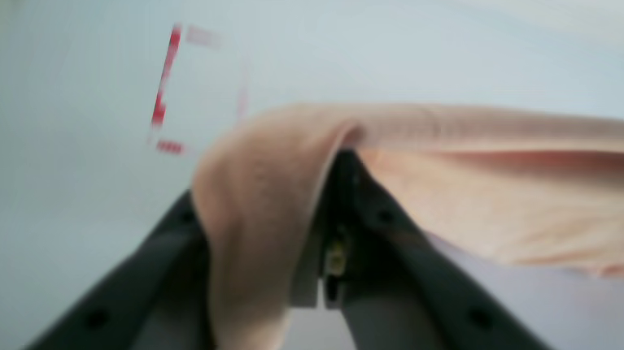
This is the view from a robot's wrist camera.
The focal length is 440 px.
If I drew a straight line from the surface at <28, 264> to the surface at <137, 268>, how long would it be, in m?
Approx. 0.289 meters
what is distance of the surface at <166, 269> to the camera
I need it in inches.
Approx. 2.9 inches
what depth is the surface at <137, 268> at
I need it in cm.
Approx. 7.3 centimeters
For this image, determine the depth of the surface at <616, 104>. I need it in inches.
Approx. 24.6 inches
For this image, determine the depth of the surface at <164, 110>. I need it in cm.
Approx. 38.6 centimeters
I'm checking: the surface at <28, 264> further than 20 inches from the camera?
Nope
